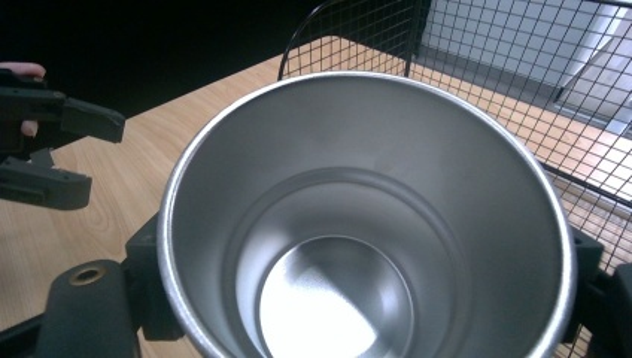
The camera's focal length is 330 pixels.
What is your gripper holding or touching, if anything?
A metal cup
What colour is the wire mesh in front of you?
Black
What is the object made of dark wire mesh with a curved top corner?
A wire basket
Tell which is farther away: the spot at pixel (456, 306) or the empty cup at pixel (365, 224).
empty cup at pixel (365, 224)
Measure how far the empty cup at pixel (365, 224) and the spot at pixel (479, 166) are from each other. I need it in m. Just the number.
0.043
